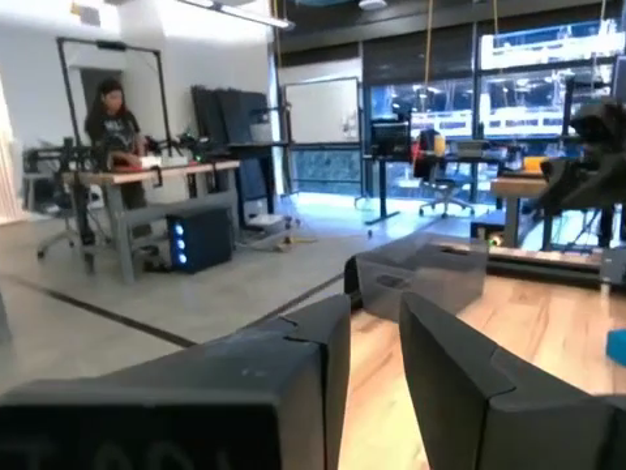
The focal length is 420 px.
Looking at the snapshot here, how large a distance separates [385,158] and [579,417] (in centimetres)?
485.9

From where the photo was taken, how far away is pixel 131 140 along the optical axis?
352.1cm

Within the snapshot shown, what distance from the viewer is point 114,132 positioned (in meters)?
3.48

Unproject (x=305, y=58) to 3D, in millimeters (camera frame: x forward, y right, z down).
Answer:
(5479, -86, -2281)

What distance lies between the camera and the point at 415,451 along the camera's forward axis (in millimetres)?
349

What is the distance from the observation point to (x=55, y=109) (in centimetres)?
417.4

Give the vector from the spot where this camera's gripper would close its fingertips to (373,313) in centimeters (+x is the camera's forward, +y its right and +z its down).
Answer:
(50.6, 7.4, 9.5)

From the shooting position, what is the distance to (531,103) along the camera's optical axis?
4.25 metres

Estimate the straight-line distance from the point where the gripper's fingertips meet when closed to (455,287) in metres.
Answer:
0.50

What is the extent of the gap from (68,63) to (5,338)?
2377 mm

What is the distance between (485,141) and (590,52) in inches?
51.01

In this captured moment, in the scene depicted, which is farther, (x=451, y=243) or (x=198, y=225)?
(x=198, y=225)

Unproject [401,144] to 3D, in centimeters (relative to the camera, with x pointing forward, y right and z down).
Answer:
(470.0, 99.1, -101.4)

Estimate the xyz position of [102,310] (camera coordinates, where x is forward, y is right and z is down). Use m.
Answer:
(2.960, -1.443, 0.516)

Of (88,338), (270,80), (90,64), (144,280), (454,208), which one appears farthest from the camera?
(270,80)

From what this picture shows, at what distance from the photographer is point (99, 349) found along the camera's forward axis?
94.97 inches

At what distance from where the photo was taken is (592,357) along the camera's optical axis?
0.47m

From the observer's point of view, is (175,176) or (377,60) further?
(377,60)

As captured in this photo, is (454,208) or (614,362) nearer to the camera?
(614,362)

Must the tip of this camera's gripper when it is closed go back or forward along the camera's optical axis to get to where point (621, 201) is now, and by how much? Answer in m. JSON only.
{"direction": "forward", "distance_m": 0.346}

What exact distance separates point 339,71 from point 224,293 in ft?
11.26

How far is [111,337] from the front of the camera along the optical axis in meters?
2.55

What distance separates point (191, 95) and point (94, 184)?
1755 millimetres

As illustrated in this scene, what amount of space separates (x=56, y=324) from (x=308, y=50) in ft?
14.11

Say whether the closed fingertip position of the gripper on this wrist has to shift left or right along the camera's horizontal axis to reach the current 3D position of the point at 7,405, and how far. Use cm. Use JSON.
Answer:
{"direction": "left", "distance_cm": 4.2}

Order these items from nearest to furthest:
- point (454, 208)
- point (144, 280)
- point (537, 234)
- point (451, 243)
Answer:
1. point (451, 243)
2. point (537, 234)
3. point (144, 280)
4. point (454, 208)

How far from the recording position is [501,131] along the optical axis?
442.9cm
